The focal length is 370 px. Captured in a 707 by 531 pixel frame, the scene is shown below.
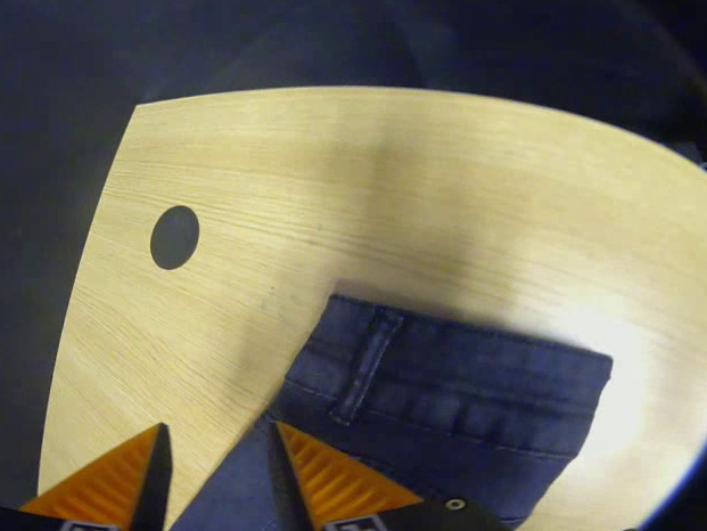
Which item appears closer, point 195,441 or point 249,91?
point 195,441

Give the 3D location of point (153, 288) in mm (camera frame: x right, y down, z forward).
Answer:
(-159, 21, 259)

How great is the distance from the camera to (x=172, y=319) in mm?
247

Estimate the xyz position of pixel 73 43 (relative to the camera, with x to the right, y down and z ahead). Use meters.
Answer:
(-0.227, -0.250, 0.206)

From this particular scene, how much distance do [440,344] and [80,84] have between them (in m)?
0.379

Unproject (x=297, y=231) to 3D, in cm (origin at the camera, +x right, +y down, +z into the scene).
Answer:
(-3.5, -2.4, 22.9)

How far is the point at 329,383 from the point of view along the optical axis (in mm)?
190

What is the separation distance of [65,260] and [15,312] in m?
0.083

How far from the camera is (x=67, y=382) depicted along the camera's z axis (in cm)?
27.5

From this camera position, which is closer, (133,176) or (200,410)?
(200,410)

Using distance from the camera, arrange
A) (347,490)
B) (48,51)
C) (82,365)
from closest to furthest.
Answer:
1. (347,490)
2. (48,51)
3. (82,365)

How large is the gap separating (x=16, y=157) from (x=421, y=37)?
22.53 inches

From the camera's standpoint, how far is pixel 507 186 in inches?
7.47

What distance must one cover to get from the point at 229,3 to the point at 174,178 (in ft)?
0.835

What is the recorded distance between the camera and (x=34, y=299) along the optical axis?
9.87 inches

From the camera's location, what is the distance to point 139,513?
0.219 ft

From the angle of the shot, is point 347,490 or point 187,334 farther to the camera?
point 187,334

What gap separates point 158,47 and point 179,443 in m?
0.444

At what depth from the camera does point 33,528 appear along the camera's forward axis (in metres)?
0.038

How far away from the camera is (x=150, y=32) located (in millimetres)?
271

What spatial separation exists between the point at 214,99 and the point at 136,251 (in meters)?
0.172

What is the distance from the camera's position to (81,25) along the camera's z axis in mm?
204

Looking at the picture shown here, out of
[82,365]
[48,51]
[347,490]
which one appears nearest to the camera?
[347,490]
